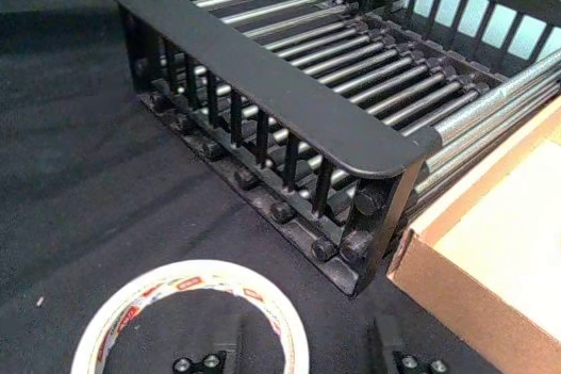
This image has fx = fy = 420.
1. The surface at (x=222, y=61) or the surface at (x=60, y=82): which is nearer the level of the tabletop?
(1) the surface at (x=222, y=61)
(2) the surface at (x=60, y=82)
2
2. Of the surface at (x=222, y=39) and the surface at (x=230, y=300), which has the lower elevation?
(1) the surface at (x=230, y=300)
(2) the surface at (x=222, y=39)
1
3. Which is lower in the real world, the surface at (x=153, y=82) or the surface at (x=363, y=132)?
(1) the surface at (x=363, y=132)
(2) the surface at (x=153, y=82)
2
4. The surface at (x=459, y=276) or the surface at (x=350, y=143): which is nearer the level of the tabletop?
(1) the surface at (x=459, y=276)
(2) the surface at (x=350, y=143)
1
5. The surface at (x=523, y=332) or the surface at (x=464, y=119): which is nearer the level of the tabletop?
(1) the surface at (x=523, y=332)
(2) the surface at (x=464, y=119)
1
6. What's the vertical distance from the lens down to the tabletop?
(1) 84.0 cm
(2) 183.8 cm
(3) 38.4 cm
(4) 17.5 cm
4
